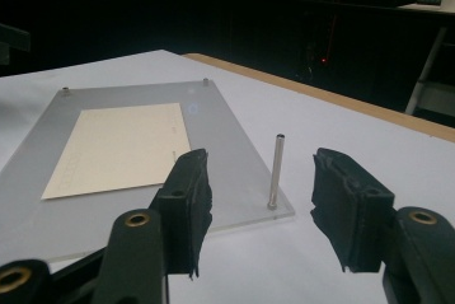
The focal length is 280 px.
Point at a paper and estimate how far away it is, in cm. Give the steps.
Pixel: (127, 143)
Endpoints: (61, 155), (187, 138)
Size in pixels = sqrt((187 - 61)^2 + (155 - 138)^2) = 127 px
Physical size ≈ 13.2 cm
Distance = focal length * physical size / size in pixels = 280 * 13.2 / 127 = 29.1 cm
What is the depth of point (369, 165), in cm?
29.3
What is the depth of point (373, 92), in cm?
165.6
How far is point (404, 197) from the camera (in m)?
0.253
